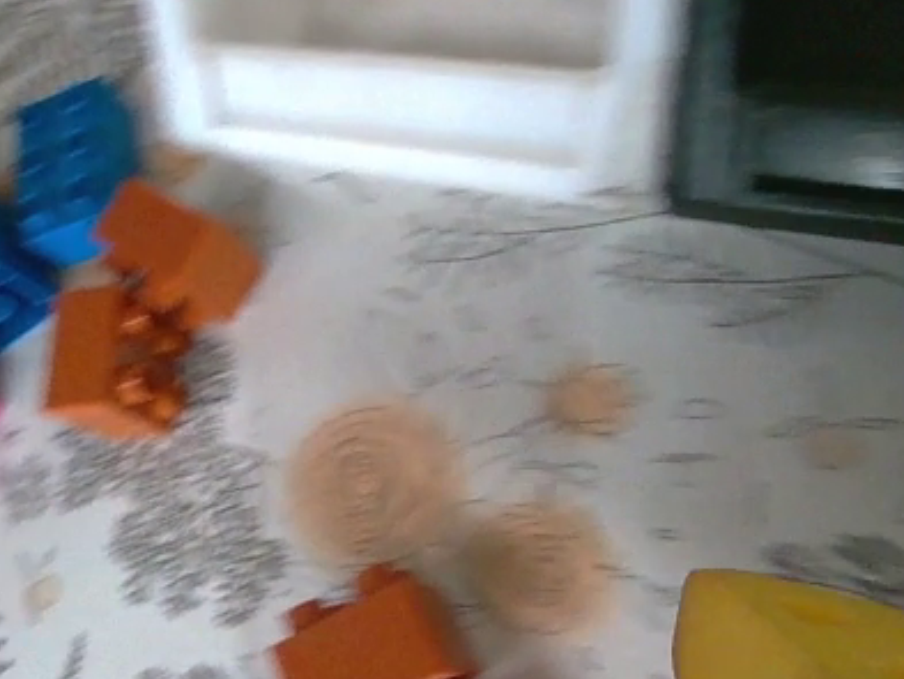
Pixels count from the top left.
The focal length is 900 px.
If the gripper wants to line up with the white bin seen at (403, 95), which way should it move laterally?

Right

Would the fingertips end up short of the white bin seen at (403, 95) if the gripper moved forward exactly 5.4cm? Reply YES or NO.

YES

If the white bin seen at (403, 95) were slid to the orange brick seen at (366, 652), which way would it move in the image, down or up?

Down

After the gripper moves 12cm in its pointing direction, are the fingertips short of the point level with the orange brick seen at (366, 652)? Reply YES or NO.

NO

